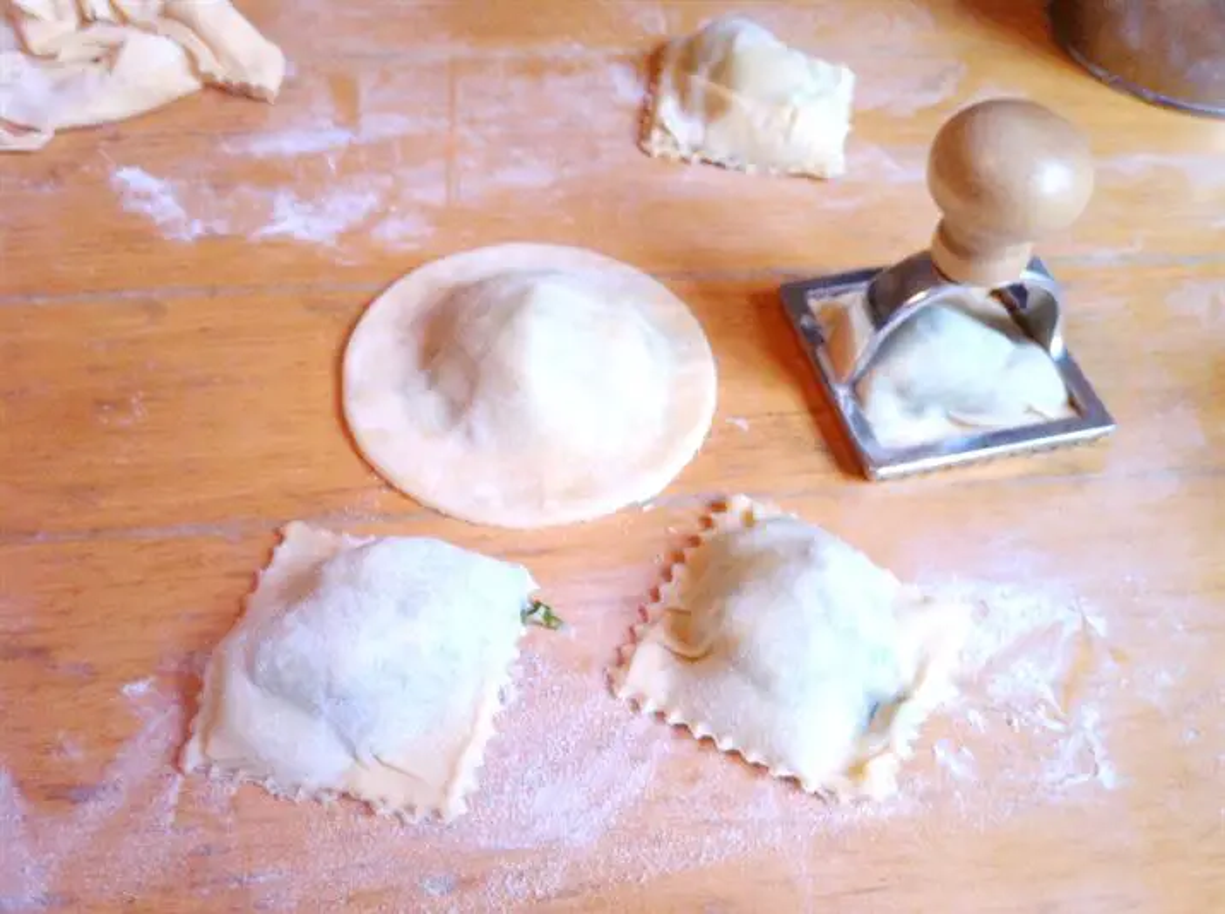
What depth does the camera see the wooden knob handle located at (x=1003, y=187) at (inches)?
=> Around 15.2 inches.
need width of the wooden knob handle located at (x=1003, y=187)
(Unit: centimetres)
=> Around 3.6 centimetres.
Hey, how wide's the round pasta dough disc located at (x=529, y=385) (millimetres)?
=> Around 94 millimetres.
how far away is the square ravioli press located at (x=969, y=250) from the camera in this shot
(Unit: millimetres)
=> Around 411 millimetres.
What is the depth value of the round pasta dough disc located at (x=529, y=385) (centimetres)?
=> Around 42.6 centimetres.
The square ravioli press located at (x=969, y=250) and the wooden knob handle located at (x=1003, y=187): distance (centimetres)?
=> Around 2.8 centimetres.
